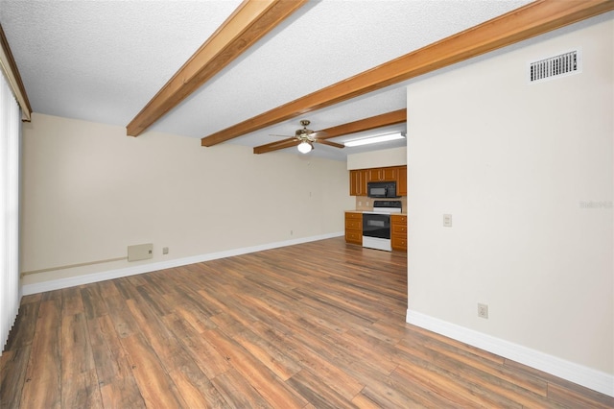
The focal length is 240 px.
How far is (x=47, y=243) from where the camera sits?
3529mm

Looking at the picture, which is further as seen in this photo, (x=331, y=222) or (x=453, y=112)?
(x=331, y=222)

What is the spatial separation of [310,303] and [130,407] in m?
1.90

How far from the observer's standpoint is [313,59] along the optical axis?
82.3 inches

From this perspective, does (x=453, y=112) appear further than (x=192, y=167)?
No

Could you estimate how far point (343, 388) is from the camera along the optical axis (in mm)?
1669

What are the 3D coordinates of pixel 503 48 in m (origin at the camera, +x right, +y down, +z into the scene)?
(1.58, -1.26, 1.91)

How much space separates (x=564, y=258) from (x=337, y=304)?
84.3 inches

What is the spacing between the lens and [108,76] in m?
2.38

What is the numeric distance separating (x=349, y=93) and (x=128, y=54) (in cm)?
204

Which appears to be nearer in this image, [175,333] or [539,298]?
[539,298]

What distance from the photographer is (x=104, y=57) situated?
6.75 feet

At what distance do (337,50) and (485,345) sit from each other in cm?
284

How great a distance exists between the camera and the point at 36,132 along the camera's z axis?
3.46m

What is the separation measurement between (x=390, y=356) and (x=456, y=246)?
1.17m

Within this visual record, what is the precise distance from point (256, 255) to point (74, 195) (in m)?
3.35

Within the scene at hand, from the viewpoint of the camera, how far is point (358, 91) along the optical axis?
2441mm

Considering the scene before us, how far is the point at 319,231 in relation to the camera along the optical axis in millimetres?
7531

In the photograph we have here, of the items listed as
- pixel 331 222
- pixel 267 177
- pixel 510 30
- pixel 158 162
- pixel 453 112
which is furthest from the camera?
pixel 331 222

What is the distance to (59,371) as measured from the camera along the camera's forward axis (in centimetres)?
186

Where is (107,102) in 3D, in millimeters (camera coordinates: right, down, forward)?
(-2546, -1307, 3029)

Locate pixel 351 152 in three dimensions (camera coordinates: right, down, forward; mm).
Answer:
(1249, -1464, 6633)

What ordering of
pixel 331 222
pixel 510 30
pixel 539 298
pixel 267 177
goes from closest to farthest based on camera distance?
pixel 510 30, pixel 539 298, pixel 267 177, pixel 331 222
